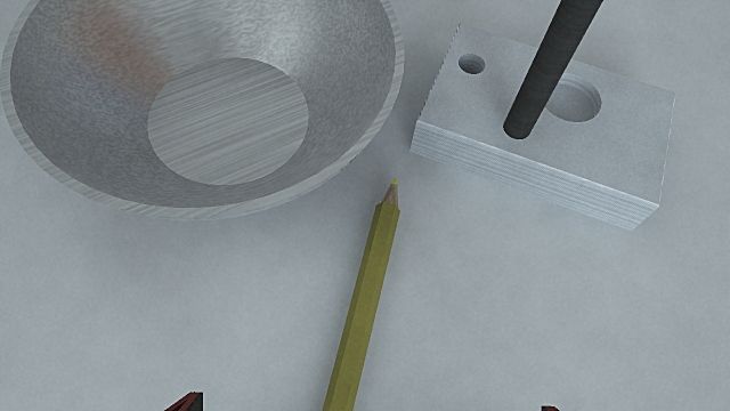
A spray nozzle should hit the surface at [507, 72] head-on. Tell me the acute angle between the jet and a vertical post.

0 deg

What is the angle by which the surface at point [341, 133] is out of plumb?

41 deg

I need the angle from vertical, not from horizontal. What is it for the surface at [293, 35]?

44 deg

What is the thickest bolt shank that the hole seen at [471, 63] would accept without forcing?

1.1cm

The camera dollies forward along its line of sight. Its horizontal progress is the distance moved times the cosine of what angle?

61 deg

